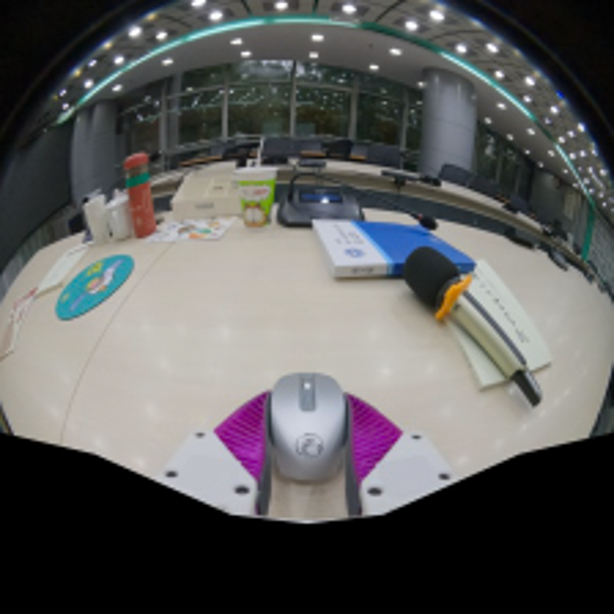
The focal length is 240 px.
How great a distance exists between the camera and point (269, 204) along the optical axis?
47.0 cm

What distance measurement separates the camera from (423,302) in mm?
326

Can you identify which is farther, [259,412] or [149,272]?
[149,272]

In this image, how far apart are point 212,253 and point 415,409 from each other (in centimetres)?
40.3

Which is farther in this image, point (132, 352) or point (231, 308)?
point (231, 308)

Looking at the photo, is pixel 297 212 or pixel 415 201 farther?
pixel 415 201

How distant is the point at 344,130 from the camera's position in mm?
4175

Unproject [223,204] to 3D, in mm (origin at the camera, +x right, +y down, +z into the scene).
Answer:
(-216, -263, 553)

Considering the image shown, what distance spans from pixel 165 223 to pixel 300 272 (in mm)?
463

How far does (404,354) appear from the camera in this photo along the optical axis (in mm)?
249

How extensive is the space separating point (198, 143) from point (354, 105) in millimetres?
3464

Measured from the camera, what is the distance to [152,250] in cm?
42.6

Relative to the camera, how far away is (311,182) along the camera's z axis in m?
1.459

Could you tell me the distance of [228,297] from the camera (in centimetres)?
31.2

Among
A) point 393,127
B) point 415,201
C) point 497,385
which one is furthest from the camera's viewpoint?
point 393,127

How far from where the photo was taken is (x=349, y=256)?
363mm

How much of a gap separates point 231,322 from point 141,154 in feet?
1.632

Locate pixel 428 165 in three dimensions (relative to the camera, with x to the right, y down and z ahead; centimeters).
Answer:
(200.7, -231.8, 307.4)

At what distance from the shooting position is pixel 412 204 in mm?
1941

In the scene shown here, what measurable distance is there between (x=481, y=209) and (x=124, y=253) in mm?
2345

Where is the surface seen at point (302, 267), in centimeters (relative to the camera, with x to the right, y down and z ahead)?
(-0.7, -6.3, 38.3)

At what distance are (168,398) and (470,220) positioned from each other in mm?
2985

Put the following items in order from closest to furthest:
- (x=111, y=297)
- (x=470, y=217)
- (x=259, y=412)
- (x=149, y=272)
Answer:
(x=259, y=412)
(x=111, y=297)
(x=149, y=272)
(x=470, y=217)
